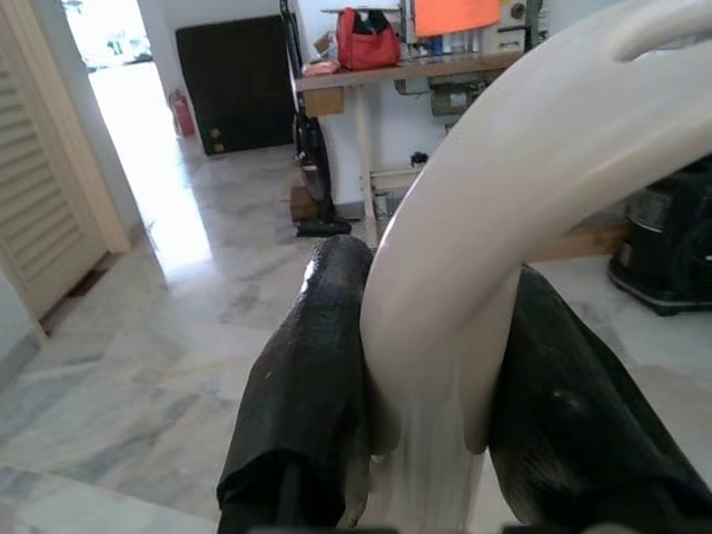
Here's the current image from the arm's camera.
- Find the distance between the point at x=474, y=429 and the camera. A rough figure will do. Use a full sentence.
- From where the picture was taken, the point at x=474, y=429 is about 0.07 meters away.
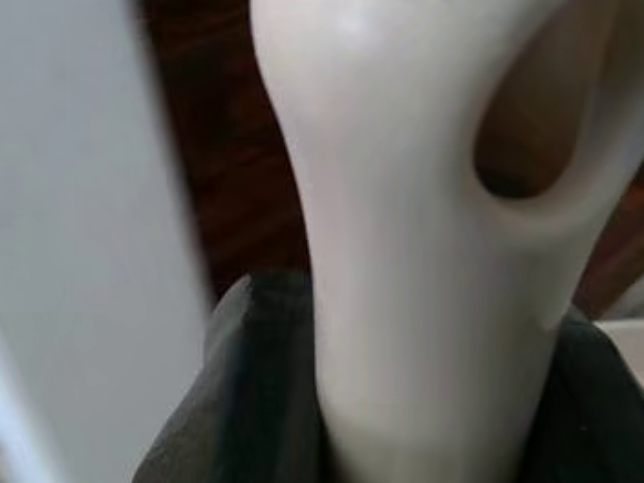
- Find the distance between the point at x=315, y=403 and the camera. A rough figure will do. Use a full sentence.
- From where the picture was taken, the point at x=315, y=403 is about 0.07 meters away.
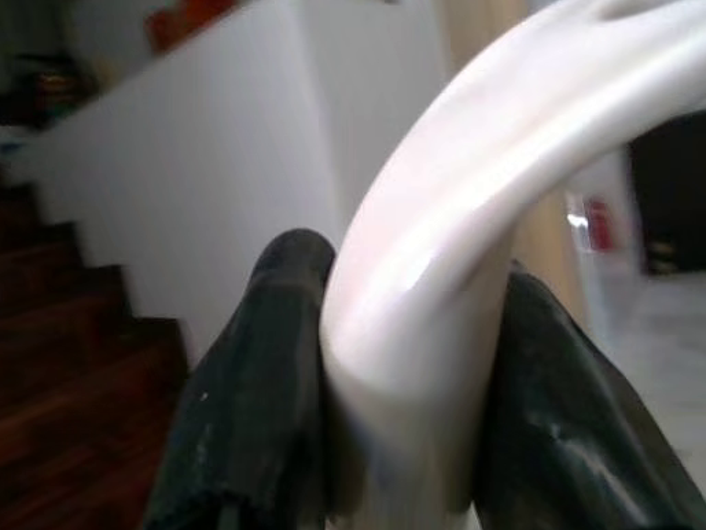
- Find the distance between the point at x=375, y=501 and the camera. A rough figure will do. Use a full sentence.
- From where the picture was taken, the point at x=375, y=501 is about 0.07 meters away.
